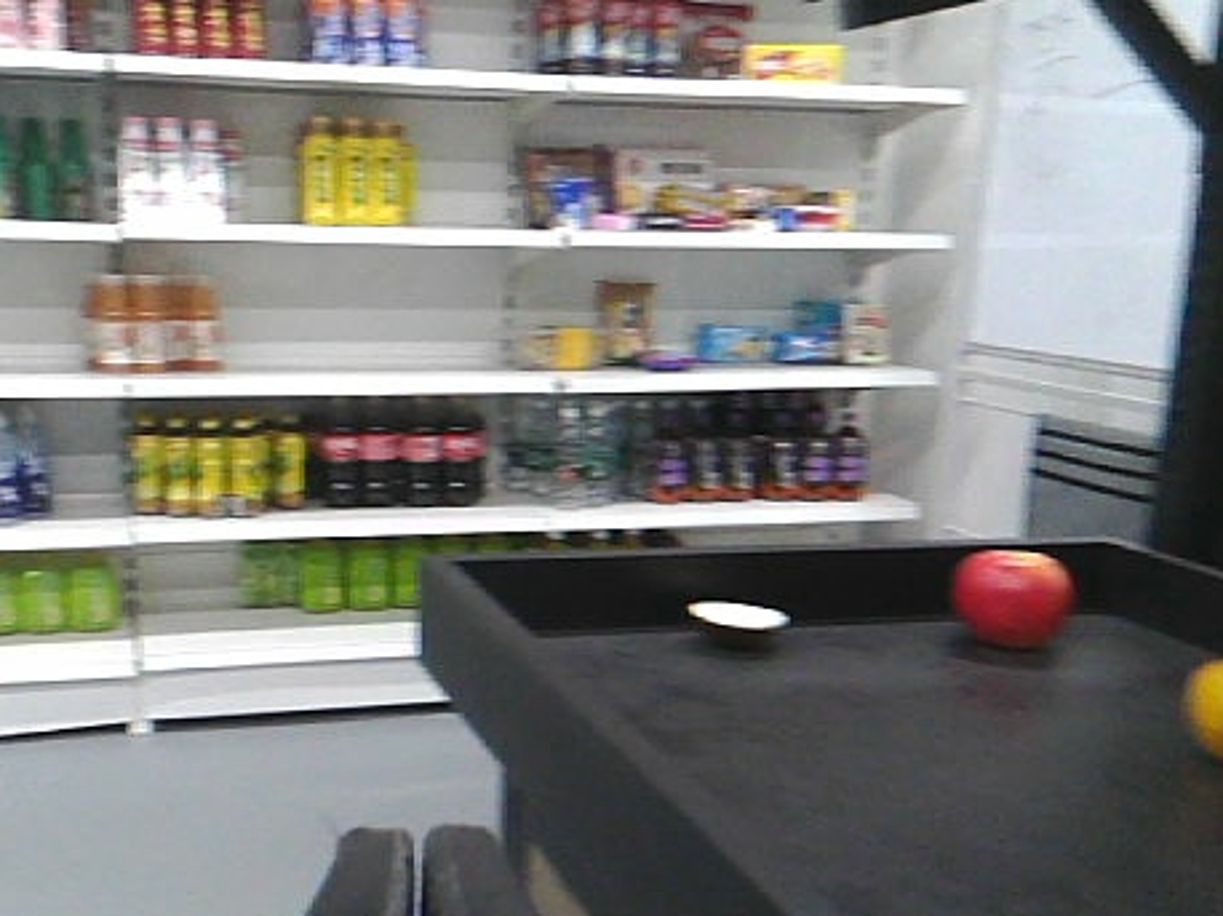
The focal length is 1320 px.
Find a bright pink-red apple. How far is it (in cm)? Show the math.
Pixel: (1013, 596)
Edges: (1013, 551), (1013, 647)
Size in pixels = 647 - 551 = 96 px
Actual size: about 8.5 cm
Depth = focal length * actual size / size in pixels = 1320 * 8.5 / 96 = 116.9 cm
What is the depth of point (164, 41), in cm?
252.7
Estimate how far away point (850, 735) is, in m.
0.961
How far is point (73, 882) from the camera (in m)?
2.085
